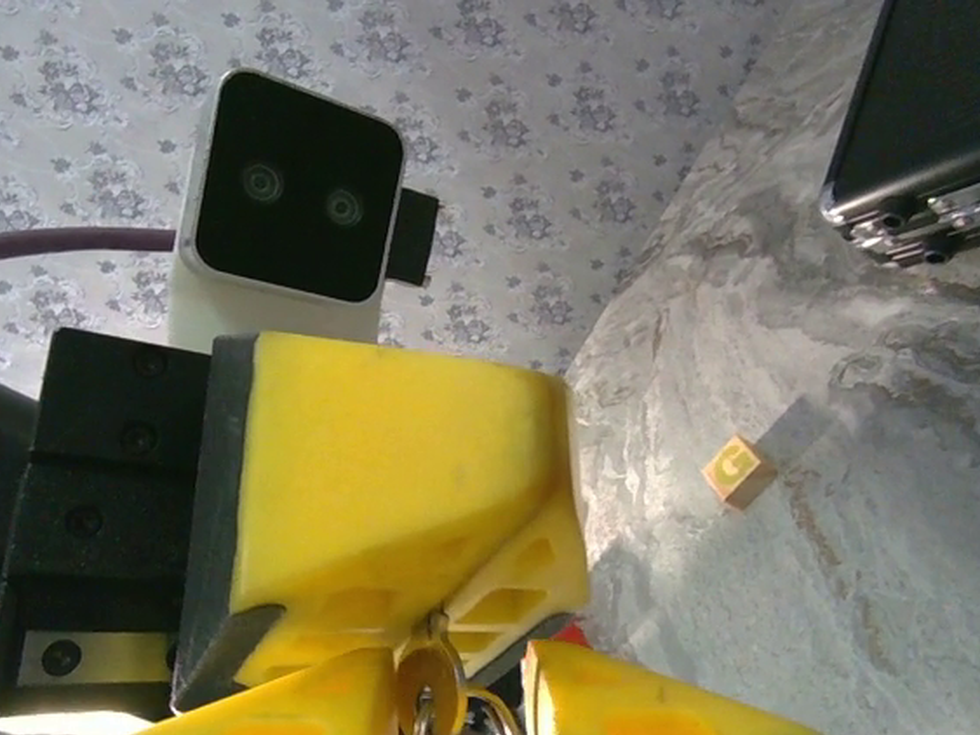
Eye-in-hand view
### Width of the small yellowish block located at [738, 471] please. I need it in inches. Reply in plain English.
The real width of the small yellowish block located at [738, 471] is roughly 1.3 inches.

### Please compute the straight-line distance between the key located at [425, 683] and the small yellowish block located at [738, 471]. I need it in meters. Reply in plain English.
The distance of the key located at [425, 683] from the small yellowish block located at [738, 471] is about 0.320 meters.

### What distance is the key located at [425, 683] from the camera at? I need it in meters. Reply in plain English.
The depth of the key located at [425, 683] is 0.087 meters.

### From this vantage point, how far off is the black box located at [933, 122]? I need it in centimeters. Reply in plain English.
Seen from the camera, the black box located at [933, 122] lies at a depth of 28.8 centimeters.

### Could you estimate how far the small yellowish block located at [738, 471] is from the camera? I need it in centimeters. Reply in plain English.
The distance from the camera to the small yellowish block located at [738, 471] is 36.6 centimeters.

